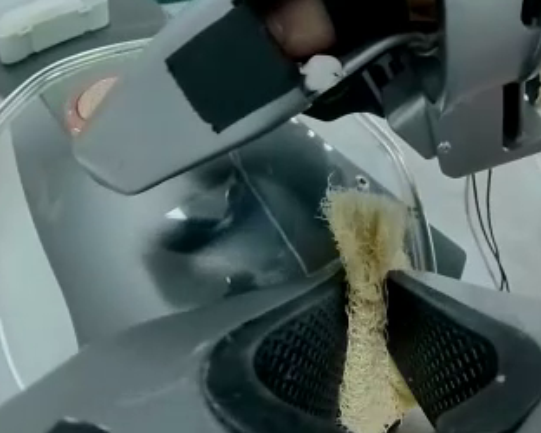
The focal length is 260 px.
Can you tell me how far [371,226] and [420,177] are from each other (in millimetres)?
1397

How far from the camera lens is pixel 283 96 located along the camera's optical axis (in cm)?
6.7

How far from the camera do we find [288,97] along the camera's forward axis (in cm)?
6.7

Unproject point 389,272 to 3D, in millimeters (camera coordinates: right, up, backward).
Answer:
(35, -19, -76)

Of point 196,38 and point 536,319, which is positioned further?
point 196,38

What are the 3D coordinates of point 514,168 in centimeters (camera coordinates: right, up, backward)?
(178.9, 26.3, -139.7)

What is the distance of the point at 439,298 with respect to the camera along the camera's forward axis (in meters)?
0.058

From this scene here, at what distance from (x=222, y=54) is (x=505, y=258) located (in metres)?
1.550

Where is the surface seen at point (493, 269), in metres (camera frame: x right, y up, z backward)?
(1.024, -0.326, -0.995)

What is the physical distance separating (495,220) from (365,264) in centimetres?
159.7

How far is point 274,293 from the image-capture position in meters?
0.073

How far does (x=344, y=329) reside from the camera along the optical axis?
81mm

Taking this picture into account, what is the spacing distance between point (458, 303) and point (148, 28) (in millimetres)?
342

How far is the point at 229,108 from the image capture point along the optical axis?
7.1cm

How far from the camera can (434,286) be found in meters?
0.065

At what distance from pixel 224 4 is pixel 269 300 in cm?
7.4

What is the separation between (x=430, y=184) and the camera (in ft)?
4.029

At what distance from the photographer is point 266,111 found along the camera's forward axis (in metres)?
0.071
